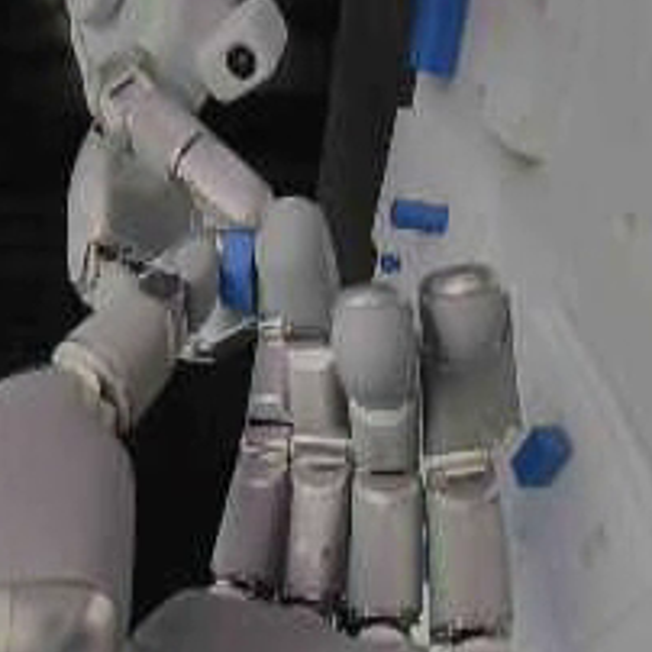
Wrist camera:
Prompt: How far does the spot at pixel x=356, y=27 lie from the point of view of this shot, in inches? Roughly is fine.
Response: 21 in

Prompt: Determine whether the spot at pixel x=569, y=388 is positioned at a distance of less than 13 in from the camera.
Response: yes

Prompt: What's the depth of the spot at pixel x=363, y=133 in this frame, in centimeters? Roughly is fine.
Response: 53 cm

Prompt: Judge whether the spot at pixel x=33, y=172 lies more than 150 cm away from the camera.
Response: no

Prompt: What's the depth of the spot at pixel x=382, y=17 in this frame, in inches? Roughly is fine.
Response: 18 in

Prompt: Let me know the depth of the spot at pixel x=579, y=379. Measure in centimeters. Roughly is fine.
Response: 18 cm

